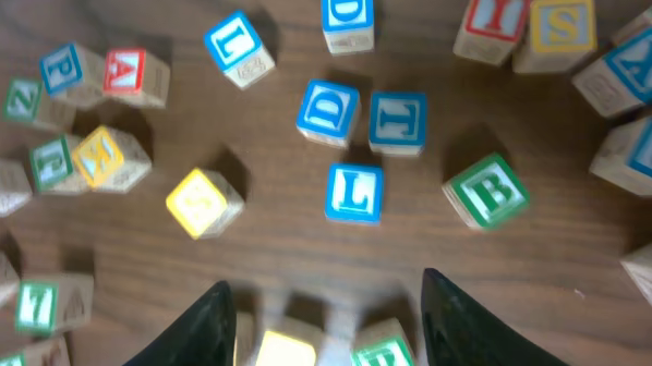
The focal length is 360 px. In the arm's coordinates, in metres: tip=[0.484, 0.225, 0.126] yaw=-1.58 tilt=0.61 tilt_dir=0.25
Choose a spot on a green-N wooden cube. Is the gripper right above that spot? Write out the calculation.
Green-N wooden cube: pixel (486, 193)
Going straight down, the gripper lands at: (354, 265)
Offset right in the picture ~ 0.072 m
Offset up in the picture ~ 0.041 m
Picture right, in the arm's axes = (cos(yaw), sin(yaw)) = (cos(-1.58), sin(-1.58)) = (-0.009, -1.000)
Picture up, in the arm's axes = (-sin(yaw), cos(yaw)) = (1.000, -0.009)
Move = offset right * picture right + offset up * picture up = 0.072 * (-0.009, -1.000) + 0.041 * (1.000, -0.009) = (0.040, -0.072) m
Target = tip + move = (0.484, 0.225) + (0.040, -0.072) = (0.524, 0.153) m
Length of the move = sqrt(0.040**2 + (-0.072)**2) = 0.082 m
Lined up (within 0.02 m)? 0.082 >= 0.02, so no
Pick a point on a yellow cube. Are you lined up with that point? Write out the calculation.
Yellow cube: pixel (195, 202)
Going straight down, the gripper lands at: (354, 265)
Offset right in the picture ~ -0.093 m
Offset up in the picture ~ 0.037 m
Picture right, in the arm's axes = (cos(yaw), sin(yaw)) = (cos(-1.58), sin(-1.58)) = (-0.009, -1.000)
Picture up, in the arm's axes = (-sin(yaw), cos(yaw)) = (1.000, -0.009)
Move = offset right * picture right + offset up * picture up = -0.093 * (-0.009, -1.000) + 0.037 * (1.000, -0.009) = (0.038, 0.093) m
Target = tip + move = (0.484, 0.225) + (0.038, 0.093) = (0.522, 0.318) m
Length of the move = sqrt(0.038**2 + 0.093**2) = 0.100 m
Lined up (within 0.02 m)? 0.100 >= 0.02, so no
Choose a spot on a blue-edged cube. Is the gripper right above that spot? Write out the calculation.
Blue-edged cube: pixel (241, 57)
Going straight down, the gripper lands at: (354, 265)
Offset right in the picture ~ -0.066 m
Offset up in the picture ~ 0.126 m
Picture right, in the arm's axes = (cos(yaw), sin(yaw)) = (cos(-1.58), sin(-1.58)) = (-0.009, -1.000)
Picture up, in the arm's axes = (-sin(yaw), cos(yaw)) = (1.000, -0.009)
Move = offset right * picture right + offset up * picture up = -0.066 * (-0.009, -1.000) + 0.126 * (1.000, -0.009) = (0.127, 0.065) m
Target = tip + move = (0.484, 0.225) + (0.127, 0.065) = (0.611, 0.290) m
Length of the move = sqrt(0.127**2 + 0.065**2) = 0.143 m
Lined up (within 0.02 m)? 0.143 >= 0.02, so no
